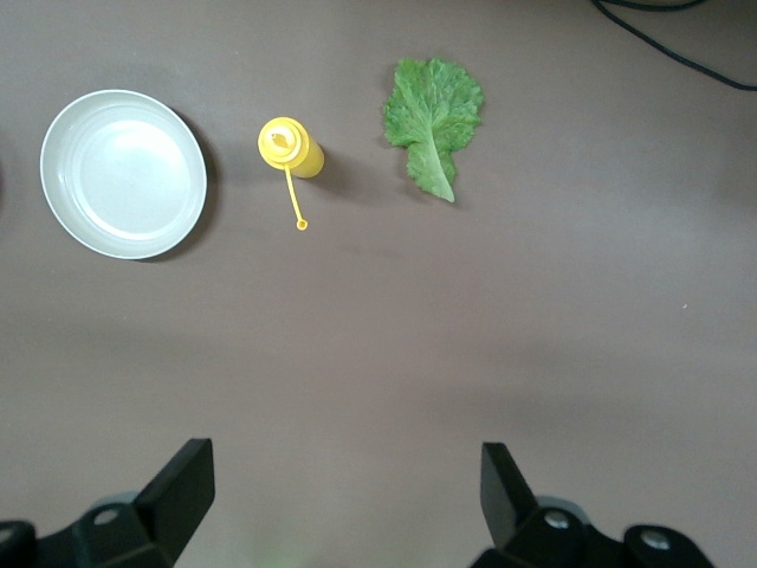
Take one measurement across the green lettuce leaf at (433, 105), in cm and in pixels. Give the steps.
Physical size ≈ 14.2 cm
Opposite edges: (410, 177), (448, 62)
Size in the image = √((448 − 410)² + (177 − 62)²) = 121 px
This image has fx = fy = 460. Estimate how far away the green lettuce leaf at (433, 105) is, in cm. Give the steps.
Distance from the camera = focal length × physical size / size in the image = 460 × 14.2 / 121 = 54.0 cm
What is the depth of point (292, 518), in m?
0.651
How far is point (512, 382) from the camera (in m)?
0.614
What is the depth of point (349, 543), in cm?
65.7
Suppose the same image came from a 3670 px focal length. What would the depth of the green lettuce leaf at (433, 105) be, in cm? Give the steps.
Distance from the camera = focal length × physical size / size in the image = 3670 × 14.2 / 121 = 430.7 cm
